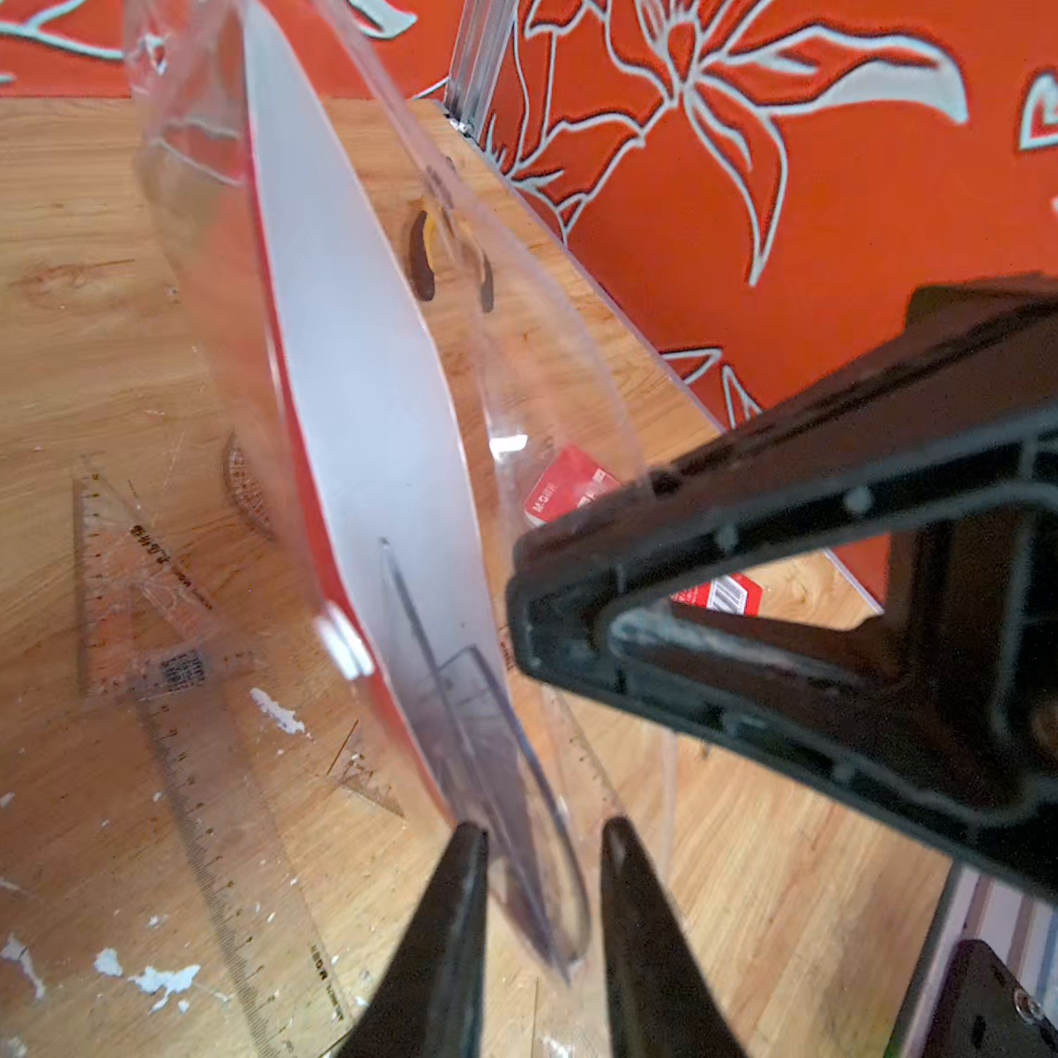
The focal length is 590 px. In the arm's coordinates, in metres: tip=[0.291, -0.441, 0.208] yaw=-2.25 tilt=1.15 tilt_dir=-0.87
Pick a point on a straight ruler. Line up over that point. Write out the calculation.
Straight ruler: at (224, 852)
Where the gripper would land: (358, 931)
Error right in the picture ≈ -0.055 m
Error up in the picture ≈ 0.024 m
Picture right, in the arm's axes = (cos(yaw), sin(yaw)) = (cos(-2.25), sin(-2.25)) = (-0.628, -0.778)
Picture up, in the arm's axes = (-sin(yaw), cos(yaw)) = (0.778, -0.628)
Move = error right * picture right + error up * picture up = -0.055 * (-0.628, -0.778) + 0.024 * (0.778, -0.628) = (0.053, 0.028) m
Target = tip + move = (0.291, -0.441) + (0.053, 0.028) = (0.344, -0.413) m
Distance to move = sqrt(0.053^2 + 0.028^2) = 0.060 m
Already lined up (within 0.02 m)? 0.060 >= 0.02, so no
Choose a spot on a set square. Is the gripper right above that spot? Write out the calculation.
Set square: at (122, 587)
Where the gripper would land: (358, 931)
Error right in the picture ≈ -0.124 m
Error up in the picture ≈ 0.117 m
Picture right, in the arm's axes = (cos(yaw), sin(yaw)) = (cos(-2.25), sin(-2.25)) = (-0.628, -0.778)
Picture up, in the arm's axes = (-sin(yaw), cos(yaw)) = (0.778, -0.628)
Move = error right * picture right + error up * picture up = -0.124 * (-0.628, -0.778) + 0.117 * (0.778, -0.628) = (0.169, 0.023) m
Target = tip + move = (0.291, -0.441) + (0.169, 0.023) = (0.460, -0.418) m
Distance to move = sqrt(0.169^2 + 0.023^2) = 0.171 m
Lined up (within 0.02 m)? 0.171 >= 0.02, so no
